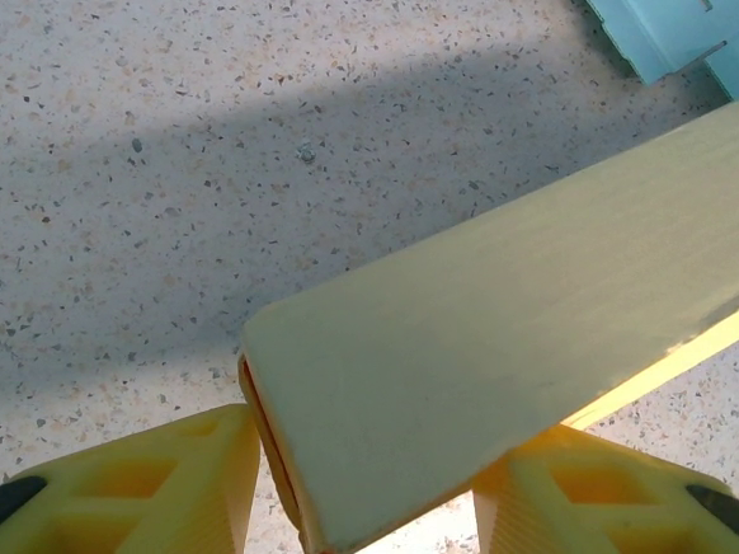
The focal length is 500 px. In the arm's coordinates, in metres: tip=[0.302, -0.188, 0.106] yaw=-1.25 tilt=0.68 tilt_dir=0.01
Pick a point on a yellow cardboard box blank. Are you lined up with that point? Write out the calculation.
Yellow cardboard box blank: pixel (396, 376)
Going straight down, the gripper lands at: (362, 430)
Offset right in the image ≈ 0.003 m
Offset up in the image ≈ 0.011 m
Image right, in the arm's axes = (cos(yaw), sin(yaw)) = (cos(-1.25), sin(-1.25)) = (0.315, -0.949)
Image up, in the arm's axes = (-sin(yaw), cos(yaw)) = (0.949, 0.315)
Move = offset right × image right + offset up × image up = 0.003 × (0.315, -0.949) + 0.011 × (0.949, 0.315) = (0.011, 0.001) m
Goal = tip + move = (0.302, -0.188) + (0.011, 0.001) = (0.313, -0.187) m
Distance to move = √(0.011² + 0.001²) = 0.011 m
Lined up (within 0.02 m)? 0.011 < 0.02, so yes
